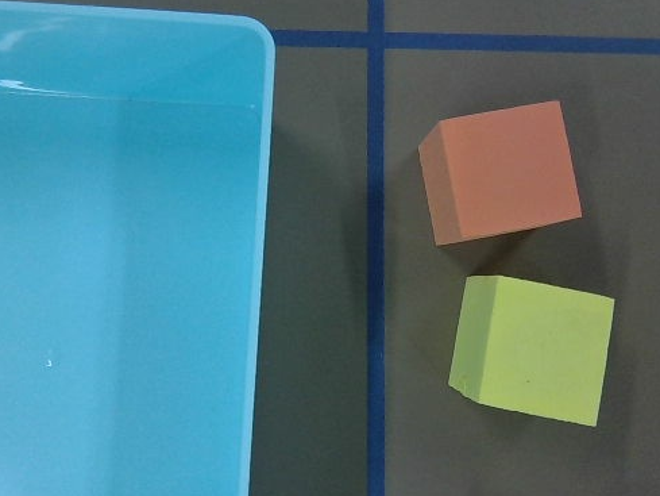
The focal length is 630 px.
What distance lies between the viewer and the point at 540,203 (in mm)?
316

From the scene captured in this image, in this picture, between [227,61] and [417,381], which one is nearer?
[227,61]

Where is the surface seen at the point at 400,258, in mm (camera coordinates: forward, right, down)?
(367, 41, 6)

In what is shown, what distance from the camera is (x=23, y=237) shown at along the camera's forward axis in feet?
1.15

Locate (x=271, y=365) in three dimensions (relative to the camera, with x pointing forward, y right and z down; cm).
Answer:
(36.0, -3.3, 6.8)

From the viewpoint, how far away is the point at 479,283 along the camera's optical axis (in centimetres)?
34.2

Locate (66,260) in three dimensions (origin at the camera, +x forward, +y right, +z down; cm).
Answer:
(35.3, -14.9, 0.7)

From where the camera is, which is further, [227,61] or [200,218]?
[200,218]

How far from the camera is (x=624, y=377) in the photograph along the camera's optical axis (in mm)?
372

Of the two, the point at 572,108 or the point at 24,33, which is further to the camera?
the point at 572,108

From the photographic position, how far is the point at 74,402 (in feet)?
1.15

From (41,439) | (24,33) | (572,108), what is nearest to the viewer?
(24,33)

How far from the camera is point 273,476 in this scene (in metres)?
0.36

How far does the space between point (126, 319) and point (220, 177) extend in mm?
97

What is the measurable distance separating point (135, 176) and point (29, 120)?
0.225ft

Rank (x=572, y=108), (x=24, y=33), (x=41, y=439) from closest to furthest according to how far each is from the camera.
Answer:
(x=24, y=33) → (x=41, y=439) → (x=572, y=108)

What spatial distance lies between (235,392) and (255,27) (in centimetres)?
19.8

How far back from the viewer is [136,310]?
354 millimetres

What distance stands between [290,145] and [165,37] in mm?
105

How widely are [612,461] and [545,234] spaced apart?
0.14 meters

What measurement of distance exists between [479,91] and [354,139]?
81 millimetres

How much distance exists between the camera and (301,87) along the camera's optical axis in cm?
36.9

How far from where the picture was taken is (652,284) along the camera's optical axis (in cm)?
37.5
